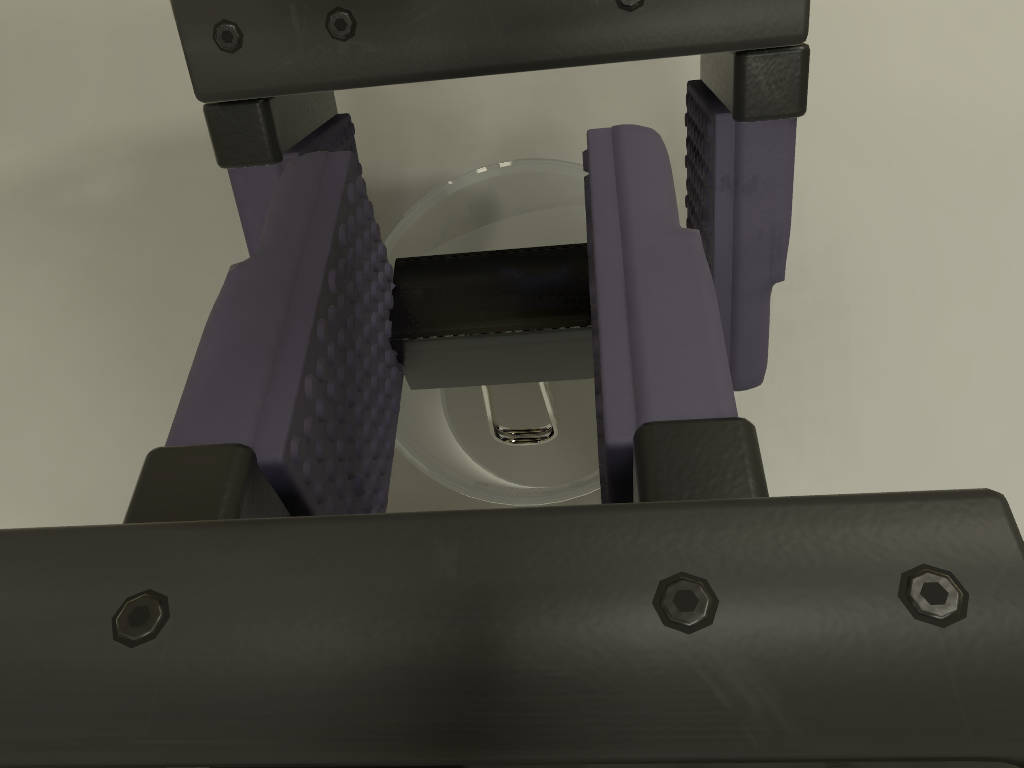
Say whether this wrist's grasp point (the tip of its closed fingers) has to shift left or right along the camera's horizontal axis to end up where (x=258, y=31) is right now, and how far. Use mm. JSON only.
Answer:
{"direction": "left", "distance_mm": 35}

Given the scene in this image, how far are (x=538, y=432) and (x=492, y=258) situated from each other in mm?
51

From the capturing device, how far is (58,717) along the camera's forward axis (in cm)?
6.3

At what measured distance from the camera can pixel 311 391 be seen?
0.302ft

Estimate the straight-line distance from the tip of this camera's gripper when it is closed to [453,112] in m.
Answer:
0.115

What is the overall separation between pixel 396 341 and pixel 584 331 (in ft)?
0.096

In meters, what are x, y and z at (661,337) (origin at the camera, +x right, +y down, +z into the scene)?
(0.016, -0.005, 0.087)

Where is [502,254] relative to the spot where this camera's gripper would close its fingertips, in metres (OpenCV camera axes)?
(0.002, 0.002, 0.005)

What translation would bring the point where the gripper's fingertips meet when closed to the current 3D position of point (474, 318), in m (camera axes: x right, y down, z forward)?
(-0.002, 0.012, -0.001)

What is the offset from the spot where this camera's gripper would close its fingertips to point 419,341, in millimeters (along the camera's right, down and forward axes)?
(-11, 16, 0)

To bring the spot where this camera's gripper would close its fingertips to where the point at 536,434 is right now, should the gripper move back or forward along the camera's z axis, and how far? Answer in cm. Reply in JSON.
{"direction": "forward", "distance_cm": 4.4}

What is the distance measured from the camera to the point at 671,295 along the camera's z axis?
91mm

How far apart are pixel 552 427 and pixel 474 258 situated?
46mm

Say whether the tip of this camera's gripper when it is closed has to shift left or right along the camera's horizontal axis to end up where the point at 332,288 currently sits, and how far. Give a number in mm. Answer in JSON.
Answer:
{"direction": "left", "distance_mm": 18}

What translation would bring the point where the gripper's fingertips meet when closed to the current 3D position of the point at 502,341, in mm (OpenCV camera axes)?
(2, 16, 0)

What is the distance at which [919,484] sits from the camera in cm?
19.0

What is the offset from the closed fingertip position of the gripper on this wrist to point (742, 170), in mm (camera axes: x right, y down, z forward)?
(42, -13, 8)

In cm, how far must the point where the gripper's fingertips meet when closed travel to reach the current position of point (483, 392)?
3.5

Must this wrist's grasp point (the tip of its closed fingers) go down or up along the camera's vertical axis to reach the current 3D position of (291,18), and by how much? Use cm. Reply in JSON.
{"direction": "up", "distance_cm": 3.3}

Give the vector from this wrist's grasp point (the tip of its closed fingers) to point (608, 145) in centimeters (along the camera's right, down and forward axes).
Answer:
(1.7, -0.9, -2.0)
